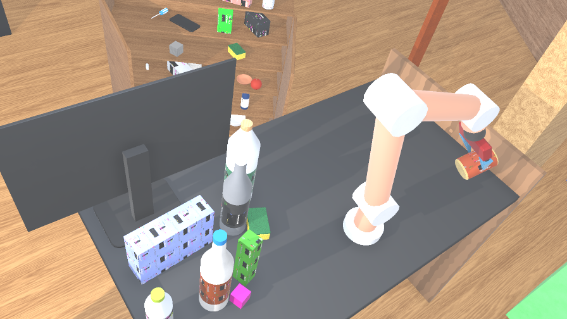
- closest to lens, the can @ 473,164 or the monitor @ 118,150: the monitor
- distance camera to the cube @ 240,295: 1.20 meters
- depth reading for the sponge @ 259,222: 1.35 meters
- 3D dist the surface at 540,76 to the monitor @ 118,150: 1.90 meters
